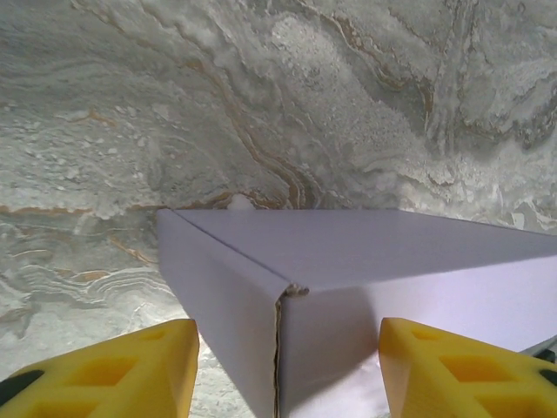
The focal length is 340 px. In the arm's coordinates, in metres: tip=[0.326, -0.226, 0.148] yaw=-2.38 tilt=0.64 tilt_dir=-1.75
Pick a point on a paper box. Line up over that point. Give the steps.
Paper box: at (287, 291)
Where the gripper would land: (287, 338)
Gap right in the picture: about -0.006 m
Gap up in the picture: about 0.017 m
Picture right, in the arm's axes = (cos(yaw), sin(yaw)) = (cos(-2.38), sin(-2.38)) = (-0.724, -0.690)
Picture up, in the arm's axes = (-sin(yaw), cos(yaw)) = (0.690, -0.724)
Move = gap right * picture right + gap up * picture up = -0.006 * (-0.724, -0.690) + 0.017 * (0.690, -0.724) = (0.016, -0.008) m
Goal = tip + move = (0.326, -0.226) + (0.016, -0.008) = (0.342, -0.234) m
Length of the move = sqrt(0.016^2 + (-0.008)^2) = 0.018 m
Lined up before the move (within 0.02 m)? 0.018 < 0.02, so yes
